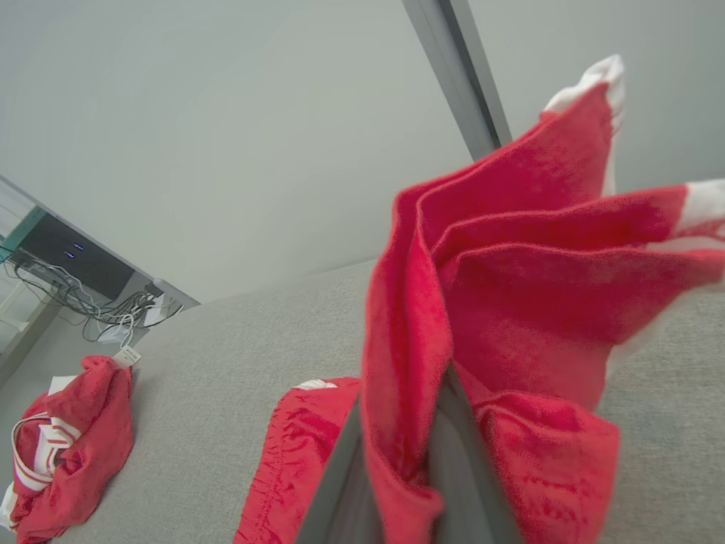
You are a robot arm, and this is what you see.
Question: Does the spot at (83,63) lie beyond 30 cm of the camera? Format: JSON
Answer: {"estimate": true}

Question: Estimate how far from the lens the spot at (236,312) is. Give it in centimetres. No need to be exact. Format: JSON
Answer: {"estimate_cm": 49}

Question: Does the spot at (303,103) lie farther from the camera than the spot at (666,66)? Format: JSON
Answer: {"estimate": true}

